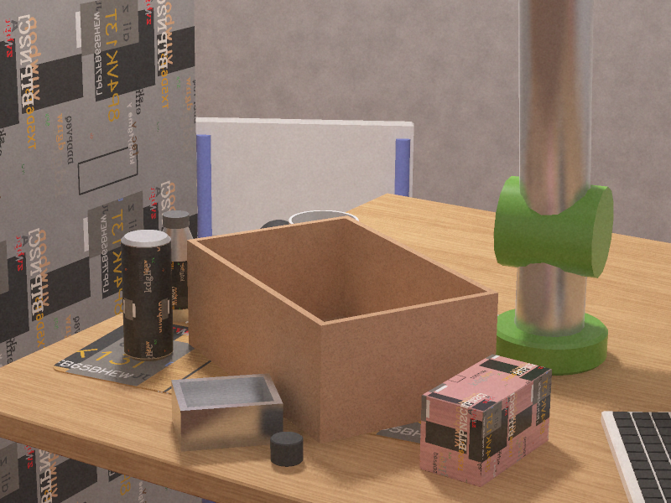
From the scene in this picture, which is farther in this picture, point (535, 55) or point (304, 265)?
point (304, 265)

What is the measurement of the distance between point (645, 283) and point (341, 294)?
401mm

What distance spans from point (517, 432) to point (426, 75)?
3.140 meters

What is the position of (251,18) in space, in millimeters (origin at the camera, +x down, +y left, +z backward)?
(-642, 232, -4592)

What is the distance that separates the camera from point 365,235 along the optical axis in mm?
1853

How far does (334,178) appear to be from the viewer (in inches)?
125.94

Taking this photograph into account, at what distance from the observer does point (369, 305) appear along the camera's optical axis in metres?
1.867

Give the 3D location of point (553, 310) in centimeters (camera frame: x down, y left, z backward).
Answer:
(6.2, -23.1, -176.5)

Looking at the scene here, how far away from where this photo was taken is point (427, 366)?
1.631 m

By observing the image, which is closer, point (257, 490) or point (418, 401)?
point (257, 490)

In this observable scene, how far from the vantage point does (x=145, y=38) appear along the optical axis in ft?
8.068

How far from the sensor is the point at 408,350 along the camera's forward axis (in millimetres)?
1614

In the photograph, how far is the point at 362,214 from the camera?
2.330 metres

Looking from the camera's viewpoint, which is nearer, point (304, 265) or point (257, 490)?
point (257, 490)

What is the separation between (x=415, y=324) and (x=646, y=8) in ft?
10.212

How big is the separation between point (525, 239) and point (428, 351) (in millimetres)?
191

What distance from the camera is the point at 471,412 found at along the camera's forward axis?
1.494 m
